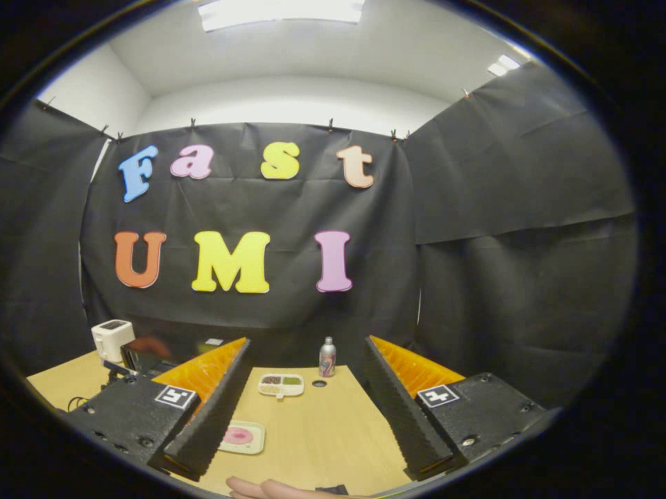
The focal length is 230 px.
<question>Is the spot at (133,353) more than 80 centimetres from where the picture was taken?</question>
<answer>Nope</answer>
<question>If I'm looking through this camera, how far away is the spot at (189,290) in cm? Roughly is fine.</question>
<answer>84</answer>
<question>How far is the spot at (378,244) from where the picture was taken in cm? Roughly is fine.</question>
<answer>113</answer>
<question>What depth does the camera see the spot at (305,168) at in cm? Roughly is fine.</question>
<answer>108</answer>
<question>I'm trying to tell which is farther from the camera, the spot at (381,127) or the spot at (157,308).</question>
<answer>spot at (381,127)</answer>
